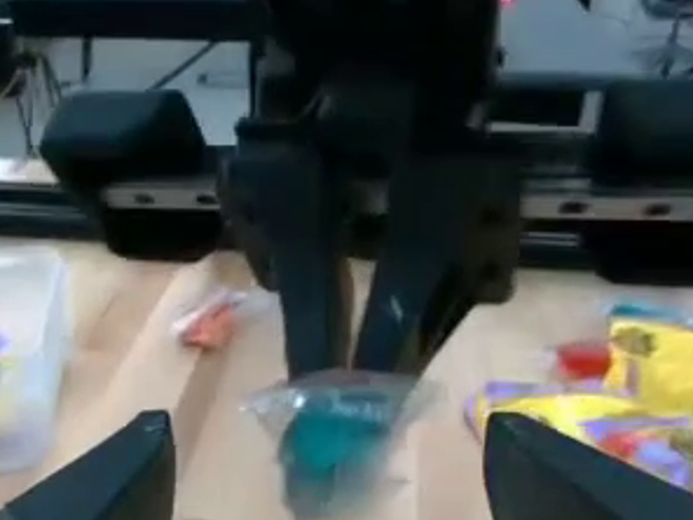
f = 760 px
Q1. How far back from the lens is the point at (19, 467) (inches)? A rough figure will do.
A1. 14 inches

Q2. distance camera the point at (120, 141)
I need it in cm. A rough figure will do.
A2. 20 centimeters

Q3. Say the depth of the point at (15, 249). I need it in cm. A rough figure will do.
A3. 57 centimeters

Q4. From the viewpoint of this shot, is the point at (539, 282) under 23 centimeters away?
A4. No

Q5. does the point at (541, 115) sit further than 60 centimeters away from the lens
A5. Yes

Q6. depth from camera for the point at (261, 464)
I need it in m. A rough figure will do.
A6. 0.37 meters

